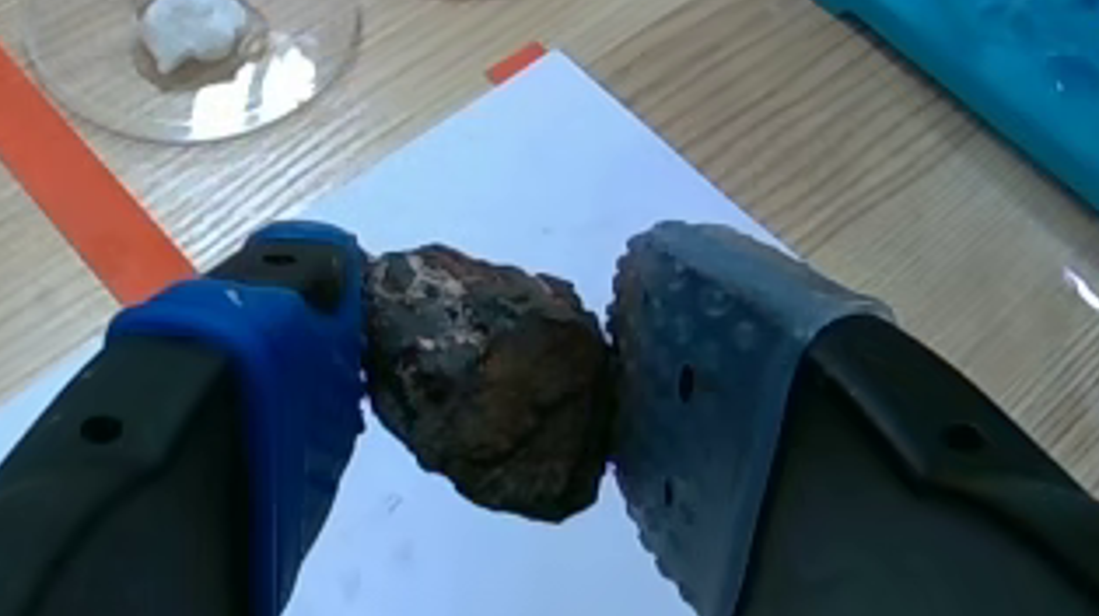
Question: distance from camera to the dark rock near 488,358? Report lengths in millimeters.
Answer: 139 mm.

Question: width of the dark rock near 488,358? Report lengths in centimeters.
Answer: Maybe 2.6 cm.

